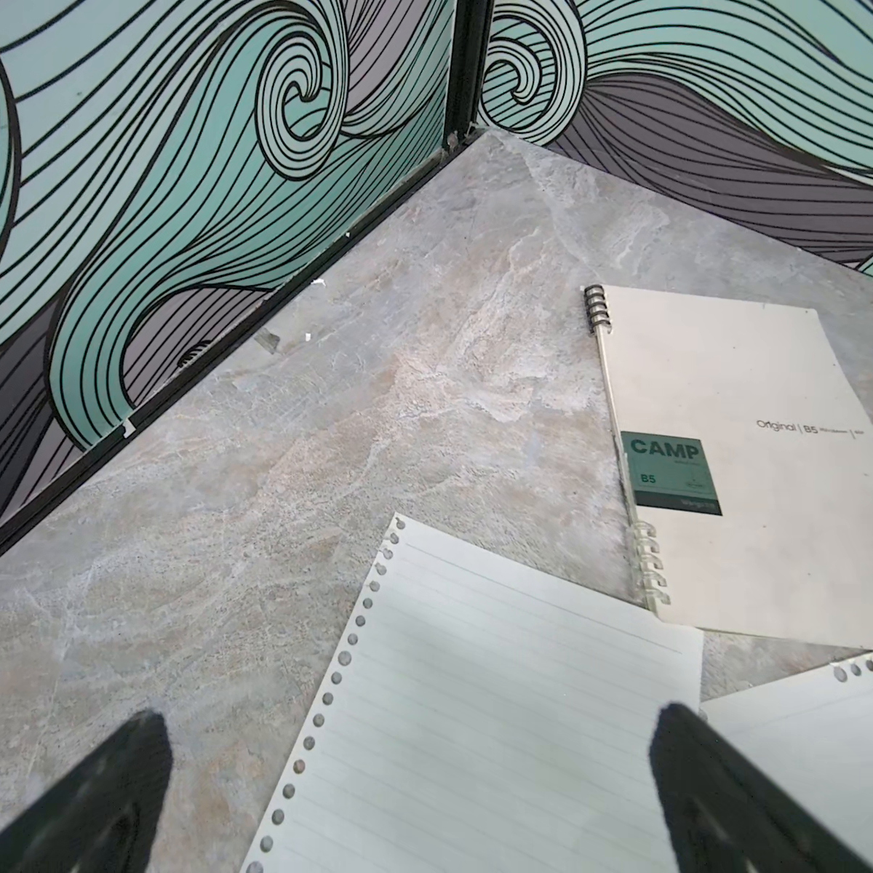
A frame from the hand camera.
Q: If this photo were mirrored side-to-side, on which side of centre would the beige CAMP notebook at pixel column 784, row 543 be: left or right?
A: Left.
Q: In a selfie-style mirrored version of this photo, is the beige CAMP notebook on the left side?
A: Yes.
